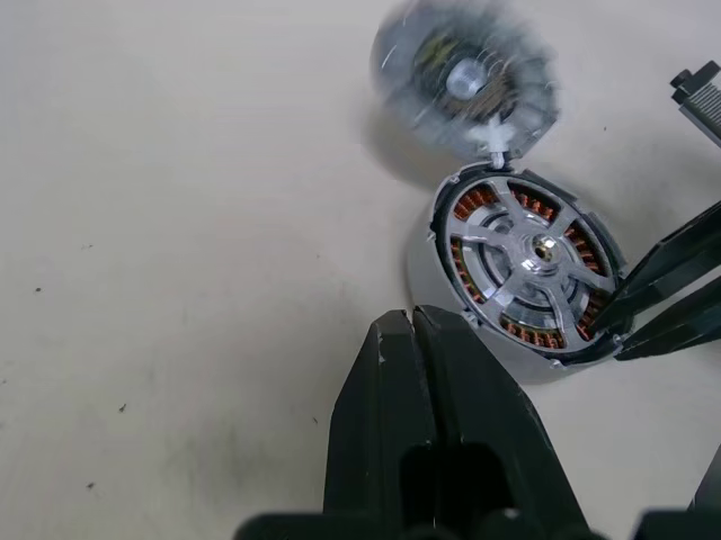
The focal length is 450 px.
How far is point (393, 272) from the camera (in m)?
0.18
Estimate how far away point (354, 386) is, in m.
0.08
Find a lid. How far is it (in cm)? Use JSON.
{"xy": [464, 79], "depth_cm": 18.5}
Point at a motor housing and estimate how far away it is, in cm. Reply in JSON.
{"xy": [524, 267], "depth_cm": 16.2}
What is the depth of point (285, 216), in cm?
19.1
